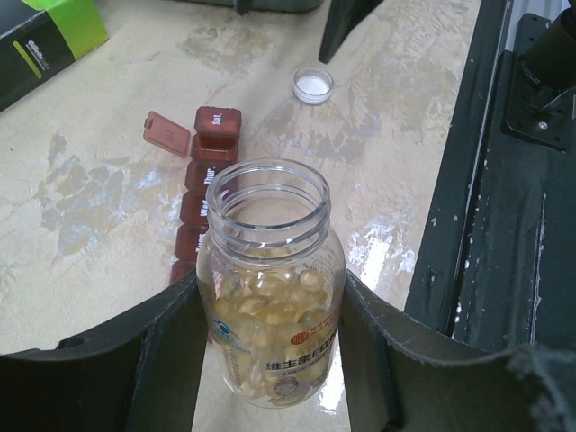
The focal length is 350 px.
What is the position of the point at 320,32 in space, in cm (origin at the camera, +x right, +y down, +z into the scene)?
(3.1, -21.2, 39.8)

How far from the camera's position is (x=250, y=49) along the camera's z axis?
376 mm

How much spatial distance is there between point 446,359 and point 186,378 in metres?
0.080

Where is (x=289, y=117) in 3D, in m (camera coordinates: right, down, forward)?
(-0.004, -0.100, 0.346)

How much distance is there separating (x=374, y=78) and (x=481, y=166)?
14.5 cm

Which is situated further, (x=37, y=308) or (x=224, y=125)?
(x=224, y=125)

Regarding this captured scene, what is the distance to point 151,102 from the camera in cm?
33.5

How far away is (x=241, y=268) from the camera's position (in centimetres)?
10.1

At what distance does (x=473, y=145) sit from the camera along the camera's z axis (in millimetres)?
363

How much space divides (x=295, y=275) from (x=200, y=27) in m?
0.372

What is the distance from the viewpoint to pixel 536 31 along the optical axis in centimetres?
42.6

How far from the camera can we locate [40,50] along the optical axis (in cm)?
30.7

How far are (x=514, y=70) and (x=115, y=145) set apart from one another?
1.422 feet

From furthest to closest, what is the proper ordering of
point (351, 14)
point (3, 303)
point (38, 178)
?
point (38, 178) → point (3, 303) → point (351, 14)

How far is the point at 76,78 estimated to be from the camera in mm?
336

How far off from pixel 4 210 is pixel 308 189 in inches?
11.36

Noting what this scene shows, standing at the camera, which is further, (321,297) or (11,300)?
(11,300)

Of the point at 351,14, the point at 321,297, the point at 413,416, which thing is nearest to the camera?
the point at 413,416

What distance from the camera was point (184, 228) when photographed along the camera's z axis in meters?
0.265

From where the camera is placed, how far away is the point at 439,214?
1.066 feet

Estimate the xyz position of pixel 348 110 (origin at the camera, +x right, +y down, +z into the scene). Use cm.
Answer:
(5.6, -11.1, 35.9)

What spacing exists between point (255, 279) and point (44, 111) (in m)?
0.328

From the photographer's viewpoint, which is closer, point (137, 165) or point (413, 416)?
point (413, 416)
